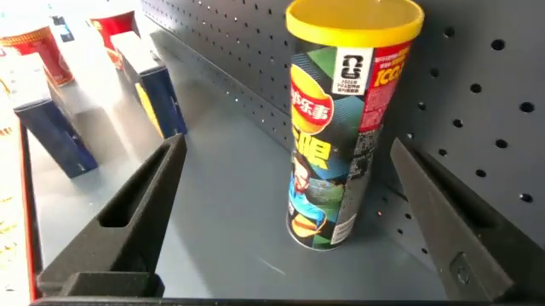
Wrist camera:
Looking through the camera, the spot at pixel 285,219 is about 0.31 metres away.
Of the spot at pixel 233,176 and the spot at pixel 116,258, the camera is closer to the spot at pixel 116,258.
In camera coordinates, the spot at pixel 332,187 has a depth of 0.20 metres.
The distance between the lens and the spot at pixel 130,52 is 0.37 metres.
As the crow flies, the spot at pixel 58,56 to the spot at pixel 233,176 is 0.42 metres.
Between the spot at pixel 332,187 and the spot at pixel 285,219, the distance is 0.12 metres.
